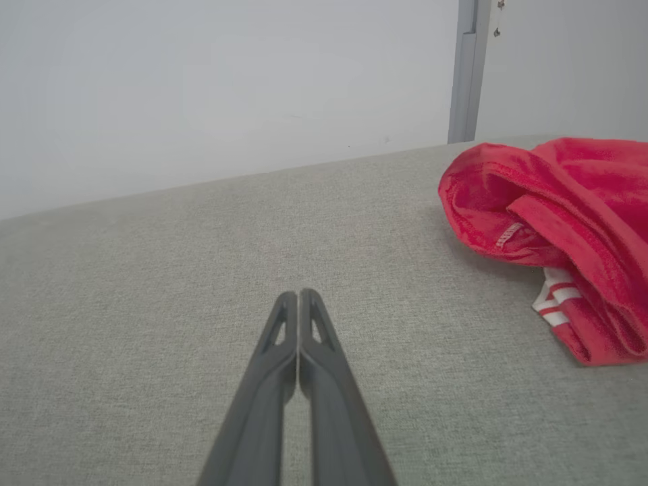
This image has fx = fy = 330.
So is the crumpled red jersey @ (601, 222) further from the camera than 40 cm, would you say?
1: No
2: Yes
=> 1
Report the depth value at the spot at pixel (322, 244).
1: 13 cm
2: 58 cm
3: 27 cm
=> 3
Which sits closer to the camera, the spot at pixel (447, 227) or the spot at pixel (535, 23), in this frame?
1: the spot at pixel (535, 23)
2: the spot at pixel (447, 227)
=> 2
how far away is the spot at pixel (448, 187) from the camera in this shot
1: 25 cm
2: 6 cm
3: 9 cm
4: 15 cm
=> 1
